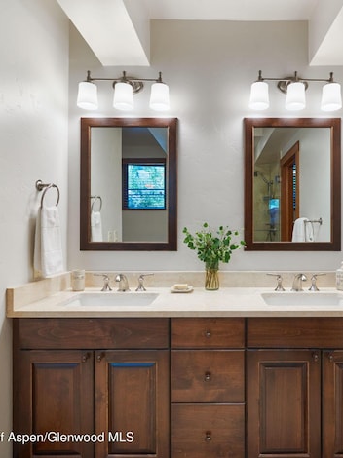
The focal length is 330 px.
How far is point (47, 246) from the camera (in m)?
1.71
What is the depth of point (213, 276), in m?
2.03
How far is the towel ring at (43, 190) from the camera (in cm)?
175.8
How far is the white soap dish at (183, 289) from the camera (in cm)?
195.8
